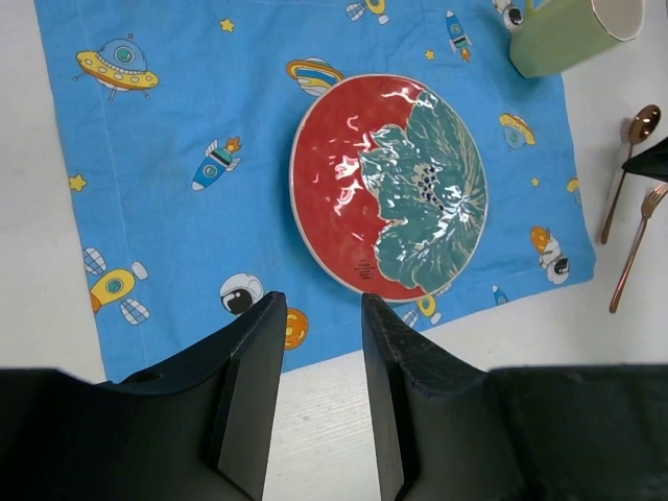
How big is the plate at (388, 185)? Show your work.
True span ≈ 21.2 cm
Edge pixels: (388, 75), (388, 300)
Span in pixels = 300 − 75 = 225 px
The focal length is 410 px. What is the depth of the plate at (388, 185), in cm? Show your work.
Distance from the camera = focal length × true span ÷ span in pixels = 410 × 21.2 ÷ 225 = 38.6 cm
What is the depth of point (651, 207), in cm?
57.7
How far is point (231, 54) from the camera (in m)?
0.348
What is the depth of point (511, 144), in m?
0.471
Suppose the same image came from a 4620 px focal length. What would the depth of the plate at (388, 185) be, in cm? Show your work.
Distance from the camera = focal length × true span ÷ span in pixels = 4620 × 21.2 ÷ 225 = 435.3 cm
